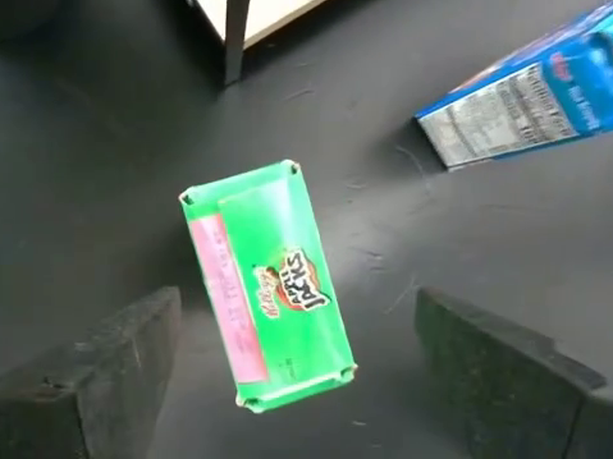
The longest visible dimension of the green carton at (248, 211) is 75 mm.
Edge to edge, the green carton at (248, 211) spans 39 mm.
